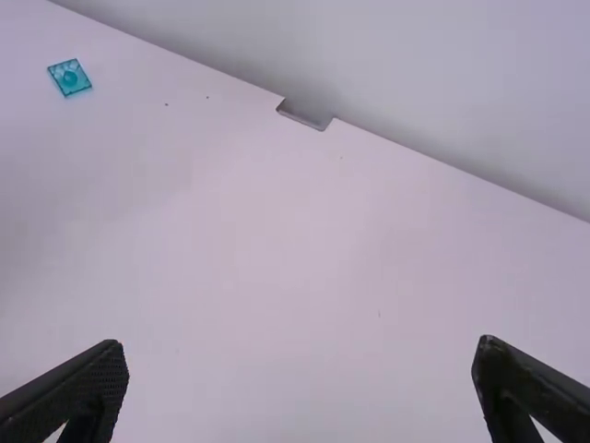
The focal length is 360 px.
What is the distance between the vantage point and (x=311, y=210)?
0.351 m

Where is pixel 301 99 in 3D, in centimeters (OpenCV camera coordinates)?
(0.7, -16.3, 46.4)

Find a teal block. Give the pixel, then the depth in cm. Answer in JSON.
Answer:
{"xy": [69, 78], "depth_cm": 40.4}

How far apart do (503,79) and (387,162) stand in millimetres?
133

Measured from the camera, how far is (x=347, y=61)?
1.319 ft

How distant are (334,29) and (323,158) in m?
0.136

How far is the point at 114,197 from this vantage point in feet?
1.105

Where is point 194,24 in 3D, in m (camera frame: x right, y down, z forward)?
(-0.130, -0.257, 0.458)

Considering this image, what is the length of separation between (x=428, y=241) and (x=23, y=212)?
1.216 feet

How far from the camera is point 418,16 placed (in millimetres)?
337

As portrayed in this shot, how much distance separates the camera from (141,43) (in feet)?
1.569

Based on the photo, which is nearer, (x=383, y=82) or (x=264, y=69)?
(x=383, y=82)

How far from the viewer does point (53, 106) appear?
0.395m

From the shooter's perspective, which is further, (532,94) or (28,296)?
(532,94)

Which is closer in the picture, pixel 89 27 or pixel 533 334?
pixel 533 334

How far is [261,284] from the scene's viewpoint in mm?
303

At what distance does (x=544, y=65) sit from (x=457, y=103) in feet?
0.262

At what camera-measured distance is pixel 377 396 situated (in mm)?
264
